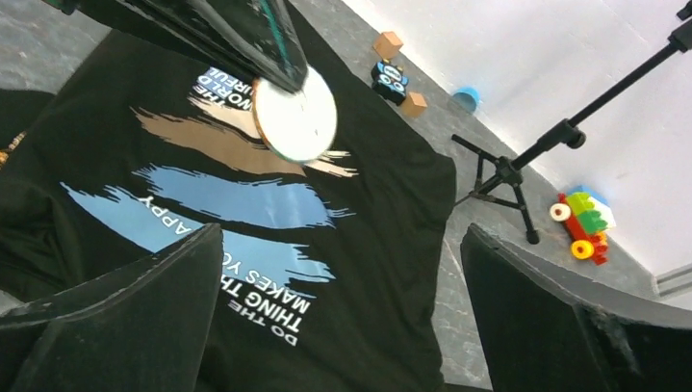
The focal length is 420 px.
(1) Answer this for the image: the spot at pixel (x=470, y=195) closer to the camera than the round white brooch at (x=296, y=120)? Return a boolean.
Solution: False
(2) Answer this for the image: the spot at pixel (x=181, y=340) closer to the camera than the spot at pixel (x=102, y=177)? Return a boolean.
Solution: True
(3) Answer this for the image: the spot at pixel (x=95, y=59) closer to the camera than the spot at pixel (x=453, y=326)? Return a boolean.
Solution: True
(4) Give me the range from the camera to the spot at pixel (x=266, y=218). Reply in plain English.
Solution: The camera is 0.377 meters from the spot at pixel (x=266, y=218).
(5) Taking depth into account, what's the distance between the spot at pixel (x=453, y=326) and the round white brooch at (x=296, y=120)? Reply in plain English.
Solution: approx 0.333 meters
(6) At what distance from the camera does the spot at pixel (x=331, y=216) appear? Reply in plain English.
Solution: It's about 0.413 meters away.
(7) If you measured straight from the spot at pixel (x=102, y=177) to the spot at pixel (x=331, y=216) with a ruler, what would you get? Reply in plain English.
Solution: It comes to 0.202 meters.
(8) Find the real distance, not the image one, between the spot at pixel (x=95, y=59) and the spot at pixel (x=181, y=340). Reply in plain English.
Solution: Somewhere around 0.328 meters.
